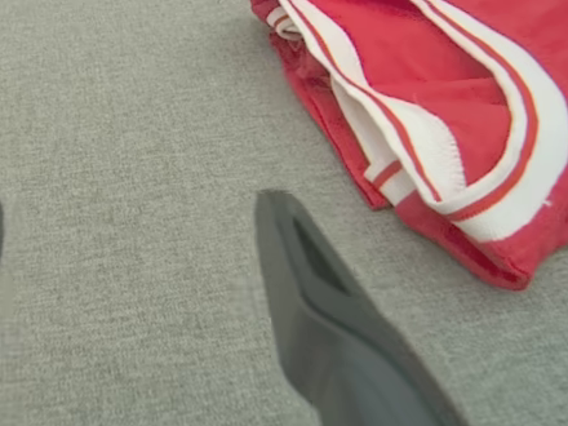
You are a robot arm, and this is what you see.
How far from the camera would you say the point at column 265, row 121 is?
0.267 m
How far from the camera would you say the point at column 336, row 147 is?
0.257 m
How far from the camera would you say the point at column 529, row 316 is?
0.214 m
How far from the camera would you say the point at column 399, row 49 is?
0.270 m
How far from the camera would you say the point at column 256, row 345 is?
0.194 m
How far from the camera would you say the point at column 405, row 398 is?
0.079 m
